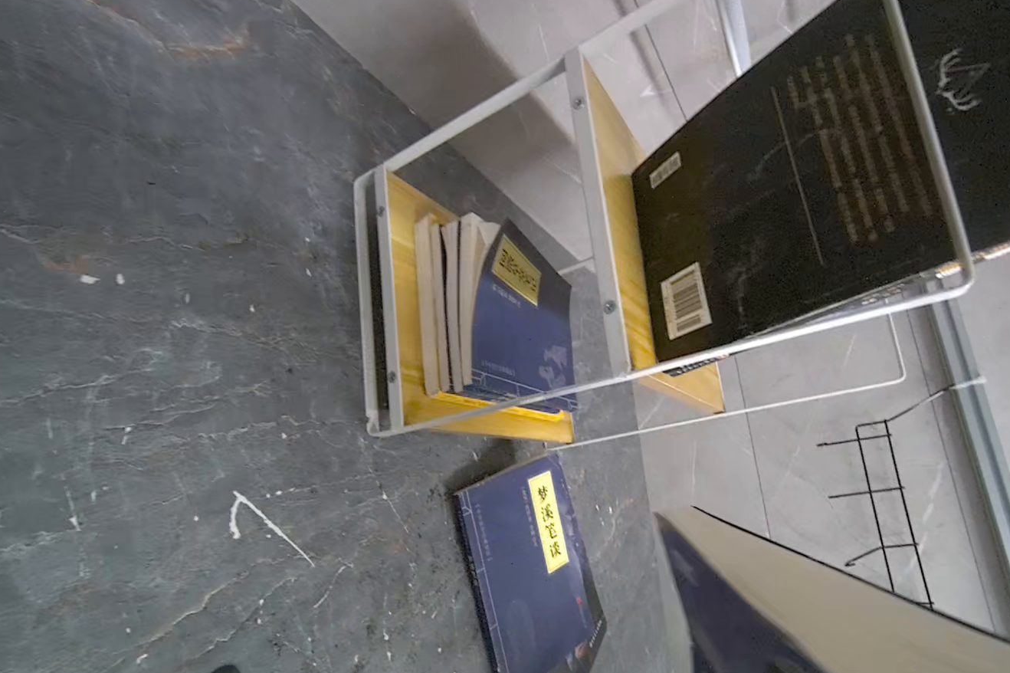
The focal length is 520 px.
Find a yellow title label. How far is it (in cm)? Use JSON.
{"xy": [542, 492], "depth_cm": 52.4}
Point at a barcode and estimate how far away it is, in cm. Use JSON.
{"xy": [686, 306], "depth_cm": 32.5}
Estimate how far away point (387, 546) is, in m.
0.39
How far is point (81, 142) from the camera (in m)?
0.27
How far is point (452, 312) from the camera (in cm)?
40.3
